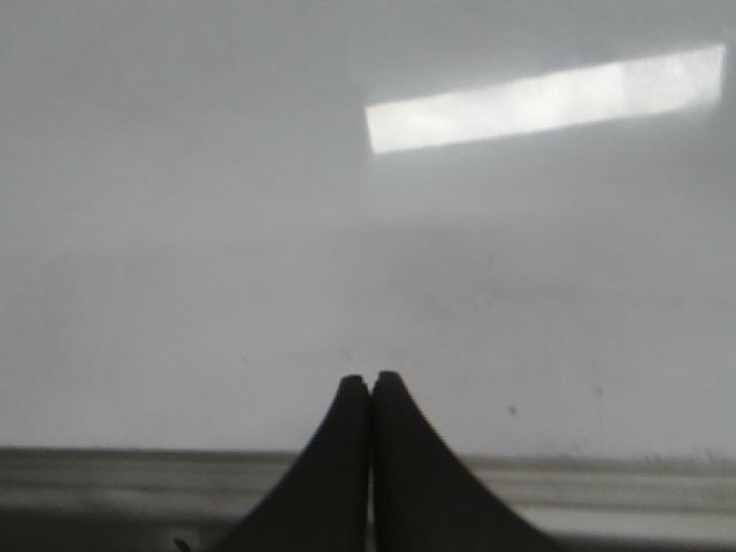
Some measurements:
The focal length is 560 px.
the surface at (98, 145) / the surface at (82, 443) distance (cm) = 10.4
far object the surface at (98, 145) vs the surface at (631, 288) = surface at (98, 145)
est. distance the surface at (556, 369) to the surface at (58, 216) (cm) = 17.8
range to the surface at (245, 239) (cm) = 18.9
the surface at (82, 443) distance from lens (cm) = 18.9
